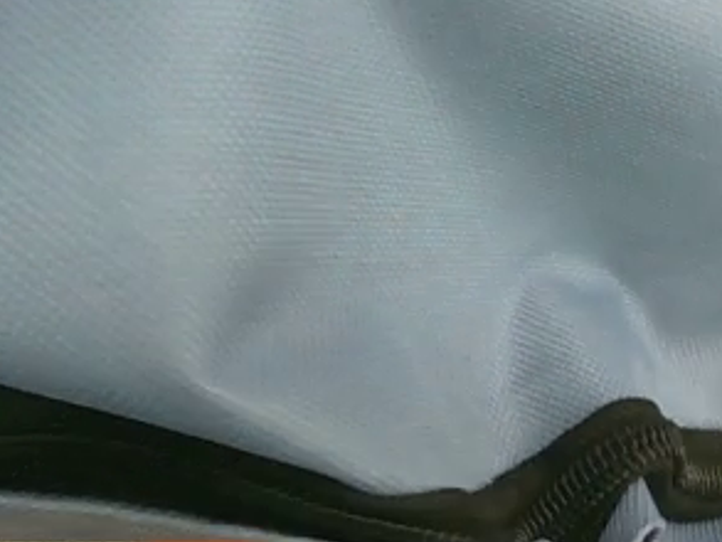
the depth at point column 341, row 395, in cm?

That's 13.4 centimeters.

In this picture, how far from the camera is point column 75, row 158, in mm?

125 millimeters, roughly.

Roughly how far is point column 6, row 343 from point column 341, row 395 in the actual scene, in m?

roughly 0.037 meters

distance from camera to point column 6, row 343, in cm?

Close to 12.6 centimeters.

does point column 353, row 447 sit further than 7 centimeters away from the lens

Yep.

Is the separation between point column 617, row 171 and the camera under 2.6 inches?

Nope.

